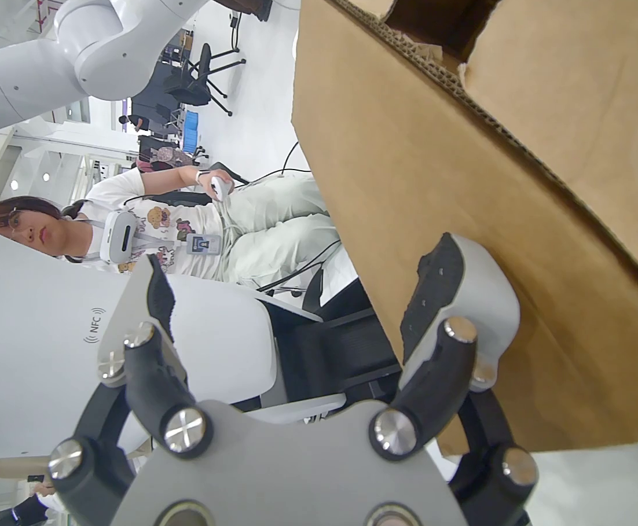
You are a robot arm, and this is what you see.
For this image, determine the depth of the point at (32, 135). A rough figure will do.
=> About 411cm
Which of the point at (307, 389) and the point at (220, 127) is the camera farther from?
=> The point at (220, 127)
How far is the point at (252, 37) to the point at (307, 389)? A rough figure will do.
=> About 298cm
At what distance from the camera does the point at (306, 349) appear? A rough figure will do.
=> About 70cm
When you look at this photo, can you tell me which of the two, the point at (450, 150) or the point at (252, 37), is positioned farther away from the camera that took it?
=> The point at (252, 37)
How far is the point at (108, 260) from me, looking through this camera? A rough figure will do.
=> About 73cm
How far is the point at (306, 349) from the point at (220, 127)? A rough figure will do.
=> About 322cm
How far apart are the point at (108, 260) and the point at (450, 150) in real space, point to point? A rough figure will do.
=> About 90cm
